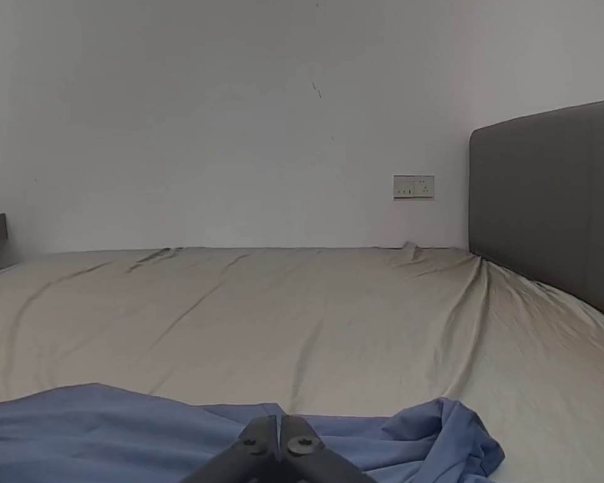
**Give me the range from the camera to the spot at pixel (385, 50). Report lengths in cm.**
131.2

**delta depth the spot at pixel (572, 314) vs the blue shirt near (101, 453)? Report lengths in cm.**
39.6

**For this image, determine the depth of the bed near (269, 304). Report lengths in cm.**
81.7

**How far does the camera sit from the spot at pixel (336, 218)? Report lengths in cm.**
143.9

**By what amount is the spot at pixel (537, 160) deeper than the spot at pixel (500, 450)? Report lengths in cm.**
58.7

**depth of the spot at pixel (103, 266)
Report lengths in cm.**
117.6

